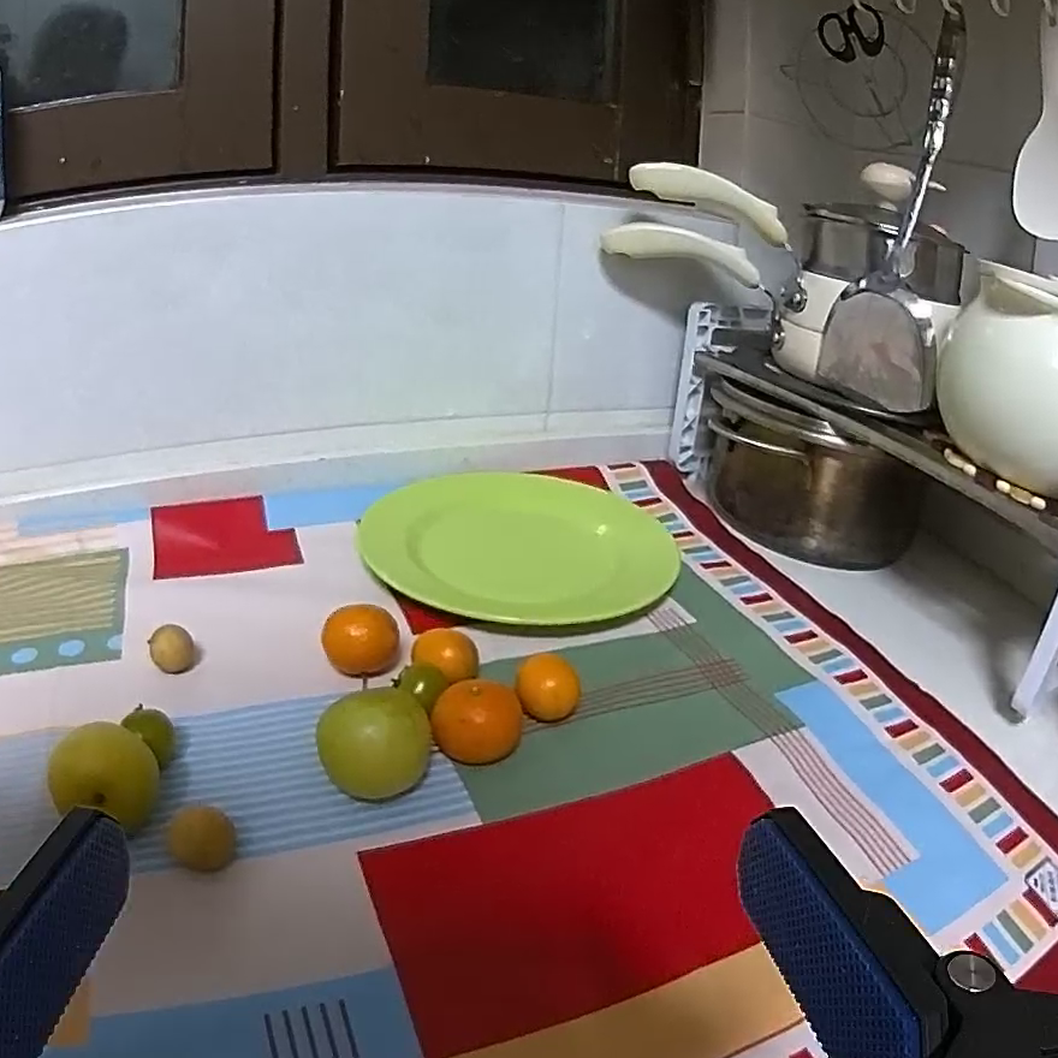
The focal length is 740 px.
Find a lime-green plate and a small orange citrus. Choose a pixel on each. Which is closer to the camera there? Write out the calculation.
Lime-green plate: at (480, 547), depth ~ 52.1 cm
Small orange citrus: at (473, 720), depth ~ 32.9 cm
Compare the depths: 32.9 < 52.1
Answer: small orange citrus
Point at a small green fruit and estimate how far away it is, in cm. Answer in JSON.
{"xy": [153, 726], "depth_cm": 32.4}
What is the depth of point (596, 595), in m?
0.461
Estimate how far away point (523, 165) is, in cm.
56.9
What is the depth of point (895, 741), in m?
0.350
